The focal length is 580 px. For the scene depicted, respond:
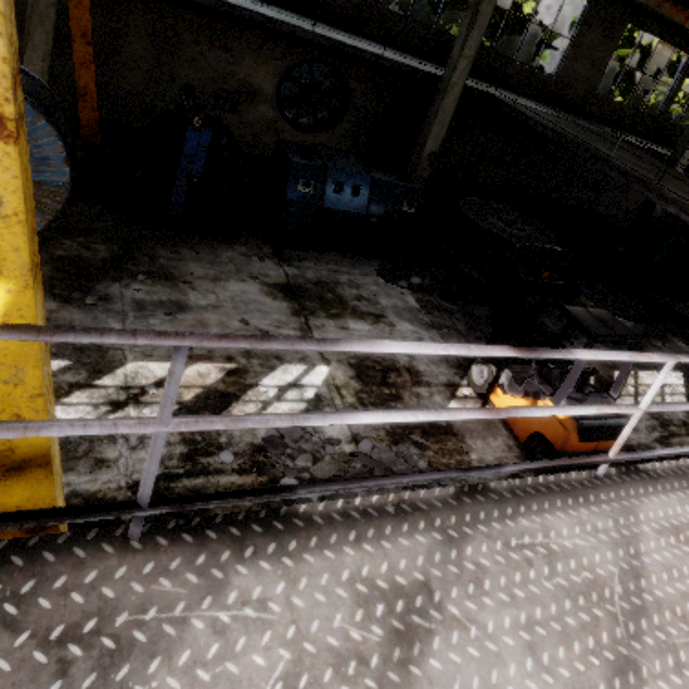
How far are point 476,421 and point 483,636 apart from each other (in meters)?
8.06

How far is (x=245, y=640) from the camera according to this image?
5.42 ft

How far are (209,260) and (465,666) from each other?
10315mm

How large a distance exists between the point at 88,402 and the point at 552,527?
6.71 metres

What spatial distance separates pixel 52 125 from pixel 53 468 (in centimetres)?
476

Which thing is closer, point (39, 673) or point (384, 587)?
point (39, 673)

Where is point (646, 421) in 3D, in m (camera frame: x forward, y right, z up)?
(11.25, 6.09, -1.52)

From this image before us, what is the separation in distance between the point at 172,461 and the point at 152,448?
607cm

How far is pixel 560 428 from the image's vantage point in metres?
8.48

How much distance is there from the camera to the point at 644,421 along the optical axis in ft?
36.9

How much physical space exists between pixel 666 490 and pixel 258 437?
19.8ft

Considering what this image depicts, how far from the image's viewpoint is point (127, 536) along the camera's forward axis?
1796mm

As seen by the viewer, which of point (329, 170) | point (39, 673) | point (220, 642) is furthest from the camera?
point (329, 170)

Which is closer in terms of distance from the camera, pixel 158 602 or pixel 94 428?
pixel 94 428

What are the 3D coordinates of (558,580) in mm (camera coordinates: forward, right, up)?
(2056, 751, -796)

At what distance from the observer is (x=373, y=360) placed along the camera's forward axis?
33.6ft

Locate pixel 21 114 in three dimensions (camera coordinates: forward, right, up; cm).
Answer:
(262, -135, 100)

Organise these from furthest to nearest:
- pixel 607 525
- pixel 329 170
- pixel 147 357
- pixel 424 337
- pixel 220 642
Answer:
1. pixel 329 170
2. pixel 424 337
3. pixel 147 357
4. pixel 607 525
5. pixel 220 642

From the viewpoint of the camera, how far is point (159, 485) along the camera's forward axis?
7126 mm

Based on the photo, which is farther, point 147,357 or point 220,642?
point 147,357

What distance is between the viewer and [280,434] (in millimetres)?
8238

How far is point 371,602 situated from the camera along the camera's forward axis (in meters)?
1.82

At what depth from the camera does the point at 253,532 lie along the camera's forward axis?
74.9 inches
